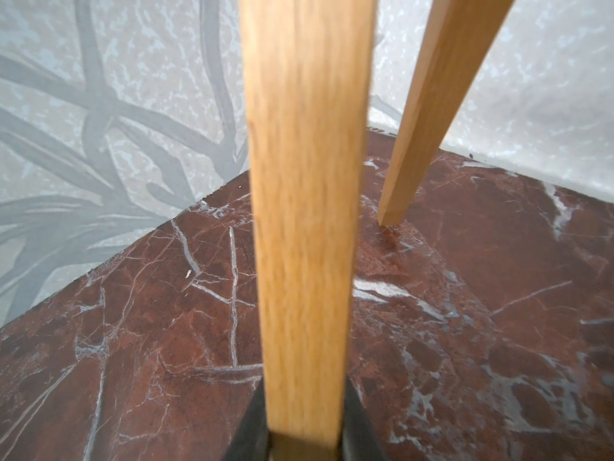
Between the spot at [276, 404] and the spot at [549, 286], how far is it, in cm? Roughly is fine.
21
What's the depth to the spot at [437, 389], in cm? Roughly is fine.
15
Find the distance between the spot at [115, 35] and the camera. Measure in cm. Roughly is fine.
26
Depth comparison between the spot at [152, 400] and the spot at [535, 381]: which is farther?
spot at [152, 400]
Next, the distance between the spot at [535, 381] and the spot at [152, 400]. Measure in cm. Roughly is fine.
24
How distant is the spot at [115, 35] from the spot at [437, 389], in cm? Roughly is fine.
40
